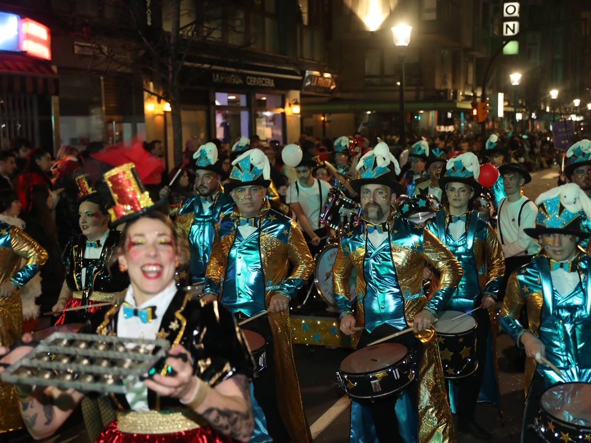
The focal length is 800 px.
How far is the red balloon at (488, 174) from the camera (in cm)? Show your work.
Edges: (488, 163), (488, 188)
True span ≈ 30.7 cm
Span in the image = 188 − 163 = 25 px
Depth = focal length × true span ÷ span in the image = 800 × 30.7 ÷ 25 = 982.4 cm
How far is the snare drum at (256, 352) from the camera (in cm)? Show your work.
Edges: (245, 329), (259, 372)
True span ≈ 32.1 cm
Span in the image = √((259 − 245)² + (372 − 329)²) = 45 px
Depth = focal length × true span ÷ span in the image = 800 × 32.1 ÷ 45 = 570.7 cm
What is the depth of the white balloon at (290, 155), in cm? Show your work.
Edges: (292, 143), (292, 168)
True span ≈ 34.4 cm
Span in the image = 168 − 143 = 25 px
Depth = focal length × true span ÷ span in the image = 800 × 34.4 ÷ 25 = 1100.8 cm
